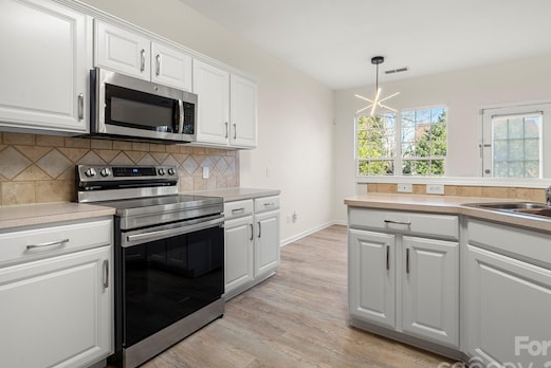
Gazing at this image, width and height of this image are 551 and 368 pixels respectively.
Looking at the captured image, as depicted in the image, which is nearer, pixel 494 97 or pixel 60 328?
pixel 60 328

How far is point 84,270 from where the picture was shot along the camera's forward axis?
5.09 ft

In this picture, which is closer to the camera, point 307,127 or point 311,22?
point 311,22

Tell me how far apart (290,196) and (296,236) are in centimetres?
65

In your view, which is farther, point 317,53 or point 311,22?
point 317,53

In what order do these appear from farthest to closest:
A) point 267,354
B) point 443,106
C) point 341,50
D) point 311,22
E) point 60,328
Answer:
point 443,106, point 341,50, point 311,22, point 267,354, point 60,328

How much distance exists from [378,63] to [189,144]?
10.6 feet

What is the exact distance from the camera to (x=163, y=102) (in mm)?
2119

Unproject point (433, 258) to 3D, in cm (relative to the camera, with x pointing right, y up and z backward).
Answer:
(92, -43, -169)

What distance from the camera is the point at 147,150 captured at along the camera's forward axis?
95.3 inches

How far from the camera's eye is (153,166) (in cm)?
238

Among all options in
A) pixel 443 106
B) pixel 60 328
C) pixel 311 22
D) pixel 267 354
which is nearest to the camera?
pixel 60 328

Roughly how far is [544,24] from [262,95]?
329 cm

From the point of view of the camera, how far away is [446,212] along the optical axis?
1631 millimetres

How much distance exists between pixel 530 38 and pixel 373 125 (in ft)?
8.14

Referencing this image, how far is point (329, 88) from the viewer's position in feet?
18.5

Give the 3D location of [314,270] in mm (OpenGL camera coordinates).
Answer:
(436, -945, -3256)

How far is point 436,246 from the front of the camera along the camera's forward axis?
1677 mm

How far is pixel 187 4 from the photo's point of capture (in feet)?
9.15

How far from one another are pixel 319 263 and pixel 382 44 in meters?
2.87

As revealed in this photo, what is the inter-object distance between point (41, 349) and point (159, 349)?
0.60 m

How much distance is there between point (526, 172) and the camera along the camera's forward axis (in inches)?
163

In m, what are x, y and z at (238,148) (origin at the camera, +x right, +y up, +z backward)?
(-0.37, 0.36, -2.96)
